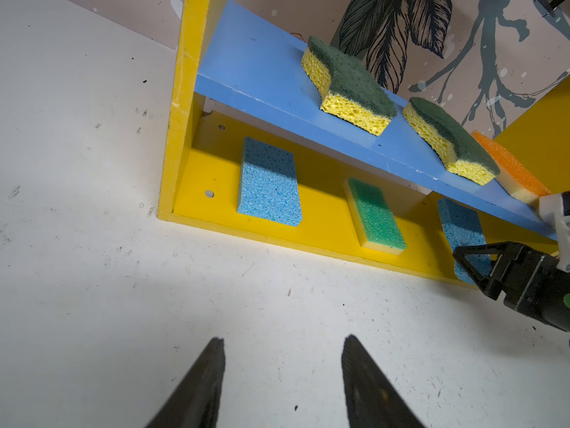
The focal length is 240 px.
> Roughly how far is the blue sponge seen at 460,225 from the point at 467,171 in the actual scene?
15.7 cm
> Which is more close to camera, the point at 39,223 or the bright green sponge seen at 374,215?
the point at 39,223
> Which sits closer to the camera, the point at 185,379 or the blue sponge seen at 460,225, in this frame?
the point at 185,379
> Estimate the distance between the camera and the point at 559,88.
36.0 cm
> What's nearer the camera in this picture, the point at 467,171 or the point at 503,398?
the point at 467,171
